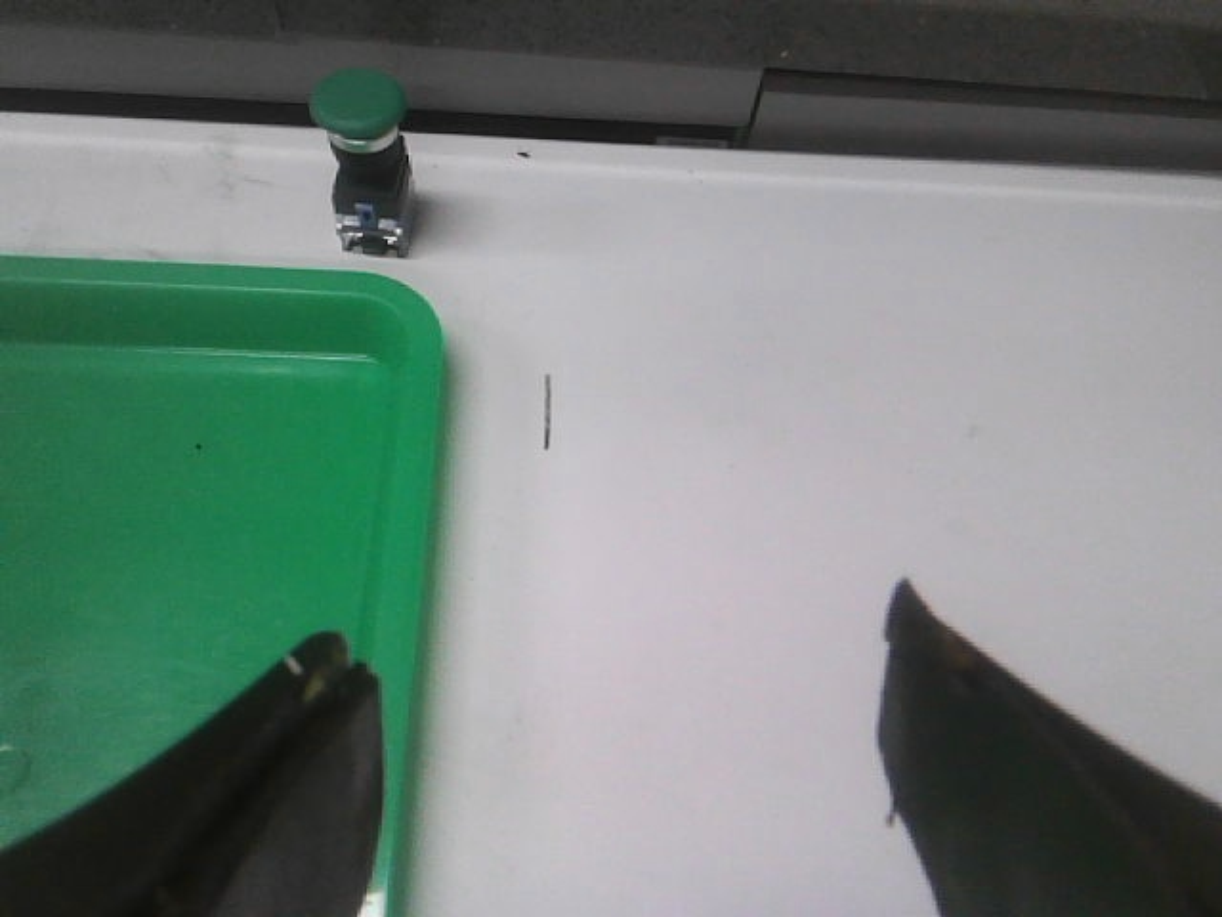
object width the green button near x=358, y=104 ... 3.7 centimetres
